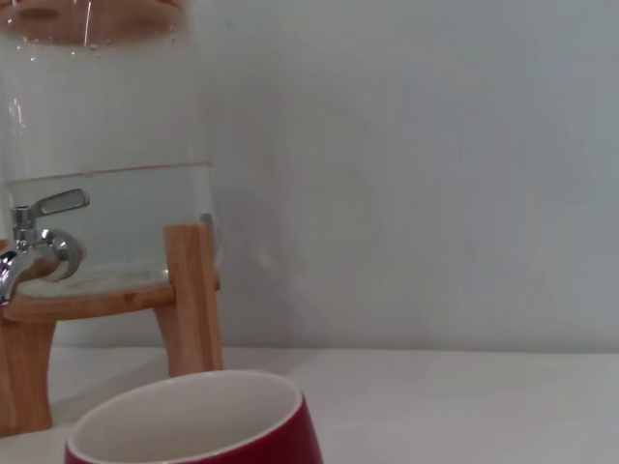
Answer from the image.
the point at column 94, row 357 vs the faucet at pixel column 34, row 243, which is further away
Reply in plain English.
Of the point at column 94, row 357 and the faucet at pixel column 34, row 243, the one farther from the camera is the point at column 94, row 357.
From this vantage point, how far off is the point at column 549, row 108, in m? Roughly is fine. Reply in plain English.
In camera coordinates, the point at column 549, row 108 has a depth of 0.47 metres.
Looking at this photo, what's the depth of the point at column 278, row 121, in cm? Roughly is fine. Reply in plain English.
From the lens, the point at column 278, row 121 is about 54 centimetres away.
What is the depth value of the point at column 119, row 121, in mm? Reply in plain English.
The z-distance from the camera to the point at column 119, row 121 is 388 millimetres.
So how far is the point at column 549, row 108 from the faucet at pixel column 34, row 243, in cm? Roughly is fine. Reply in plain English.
The direct distance between the point at column 549, row 108 and the faucet at pixel column 34, row 243 works out to 39 centimetres.
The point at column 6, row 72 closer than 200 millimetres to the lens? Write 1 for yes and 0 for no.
0
